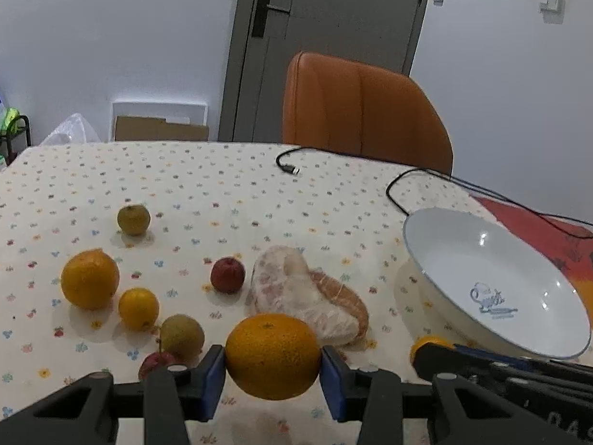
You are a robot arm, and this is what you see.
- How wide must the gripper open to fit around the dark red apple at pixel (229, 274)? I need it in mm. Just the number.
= 24
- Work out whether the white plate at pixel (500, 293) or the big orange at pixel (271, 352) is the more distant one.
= white plate
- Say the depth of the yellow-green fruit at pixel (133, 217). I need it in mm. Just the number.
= 275
